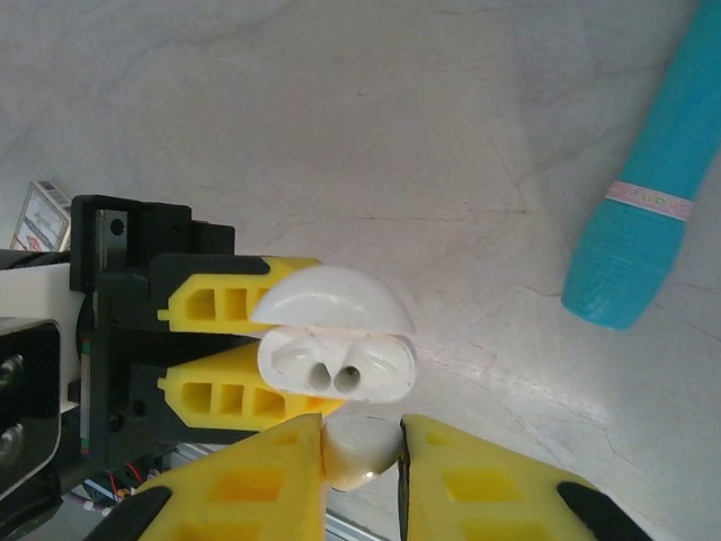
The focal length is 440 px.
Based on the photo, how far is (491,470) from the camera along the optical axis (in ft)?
0.23

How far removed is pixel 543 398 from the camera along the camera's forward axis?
0.925 ft

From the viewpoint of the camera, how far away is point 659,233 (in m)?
0.20

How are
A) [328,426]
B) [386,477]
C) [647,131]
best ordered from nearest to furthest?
[328,426], [647,131], [386,477]

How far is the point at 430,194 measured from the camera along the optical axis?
28.2 centimetres

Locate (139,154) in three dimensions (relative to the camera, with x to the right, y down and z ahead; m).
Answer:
(-0.184, -0.100, 0.374)

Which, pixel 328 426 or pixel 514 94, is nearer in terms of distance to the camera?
pixel 328 426

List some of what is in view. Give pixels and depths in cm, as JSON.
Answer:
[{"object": "white charging case", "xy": [338, 367], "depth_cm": 13.1}, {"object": "white earbud", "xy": [361, 453], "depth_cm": 7.9}]

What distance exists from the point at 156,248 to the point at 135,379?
0.05 metres

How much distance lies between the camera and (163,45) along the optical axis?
339 millimetres

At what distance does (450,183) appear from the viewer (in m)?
0.28

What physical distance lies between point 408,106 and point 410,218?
0.07 m

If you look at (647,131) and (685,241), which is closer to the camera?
(647,131)

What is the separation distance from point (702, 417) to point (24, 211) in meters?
0.56

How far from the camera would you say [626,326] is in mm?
220

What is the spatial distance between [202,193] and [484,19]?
238mm

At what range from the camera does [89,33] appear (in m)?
0.37

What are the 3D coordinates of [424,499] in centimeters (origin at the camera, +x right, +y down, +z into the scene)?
(1.0, 3.1, 6.1)
